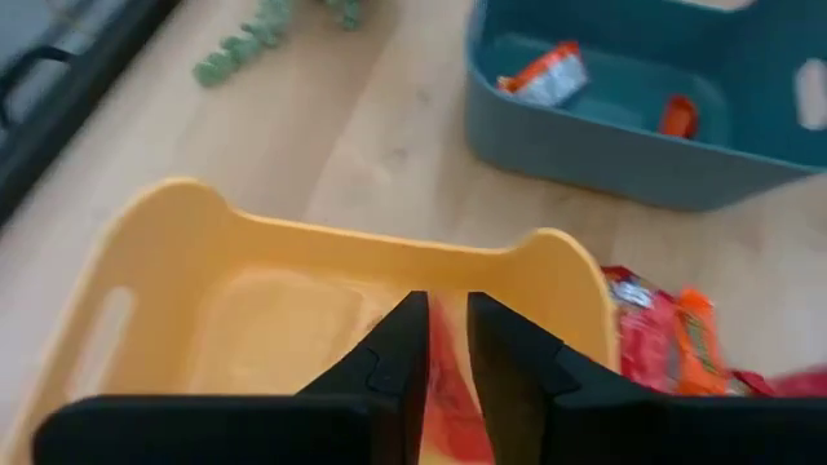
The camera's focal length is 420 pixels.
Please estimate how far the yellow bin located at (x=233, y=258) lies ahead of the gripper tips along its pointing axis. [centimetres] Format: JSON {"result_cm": 11.3}
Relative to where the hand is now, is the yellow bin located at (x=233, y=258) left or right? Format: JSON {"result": "left"}
